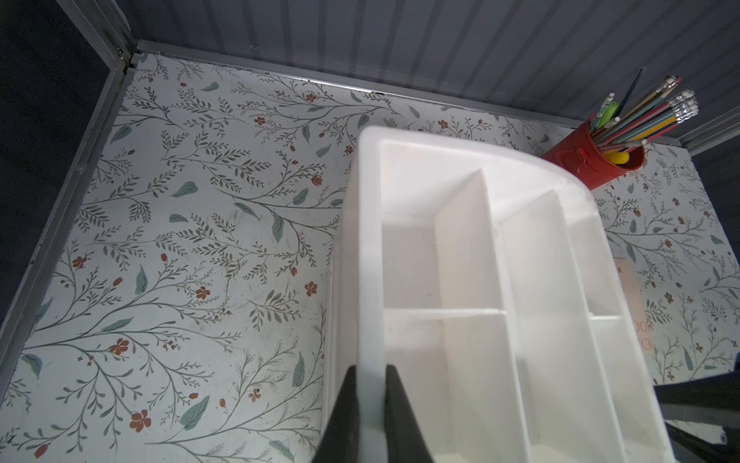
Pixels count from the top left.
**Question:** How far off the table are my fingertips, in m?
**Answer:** 0.247 m.

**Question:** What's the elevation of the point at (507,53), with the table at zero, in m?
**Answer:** 0.079 m.

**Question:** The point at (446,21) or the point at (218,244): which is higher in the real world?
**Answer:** The point at (446,21).

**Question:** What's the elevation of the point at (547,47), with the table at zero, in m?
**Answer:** 0.102 m.

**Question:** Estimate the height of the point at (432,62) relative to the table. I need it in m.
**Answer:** 0.039 m.

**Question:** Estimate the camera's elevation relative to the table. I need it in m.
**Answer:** 0.351 m.

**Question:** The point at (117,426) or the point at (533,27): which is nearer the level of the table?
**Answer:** The point at (117,426).

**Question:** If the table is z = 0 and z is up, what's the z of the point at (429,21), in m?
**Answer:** 0.098 m.

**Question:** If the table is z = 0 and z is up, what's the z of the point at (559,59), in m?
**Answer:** 0.088 m.

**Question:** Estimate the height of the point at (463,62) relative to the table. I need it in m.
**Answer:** 0.050 m.

